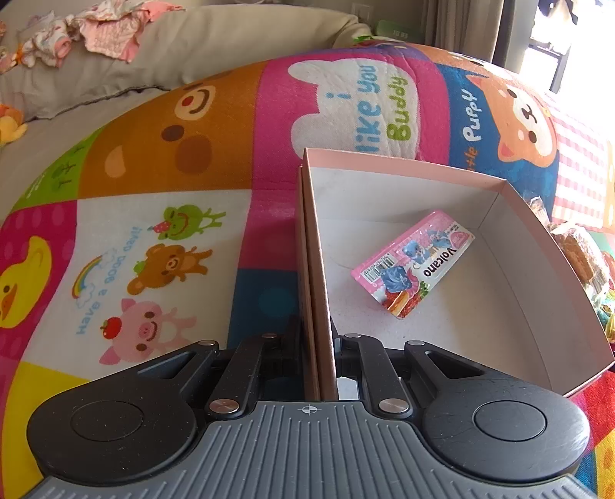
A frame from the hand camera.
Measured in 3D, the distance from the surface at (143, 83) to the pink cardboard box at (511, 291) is 103.7 cm.
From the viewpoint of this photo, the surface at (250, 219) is 23.9 cm away.
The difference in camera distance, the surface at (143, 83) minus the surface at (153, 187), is 45.1 cm.
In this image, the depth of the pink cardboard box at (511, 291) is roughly 19.7 cm.
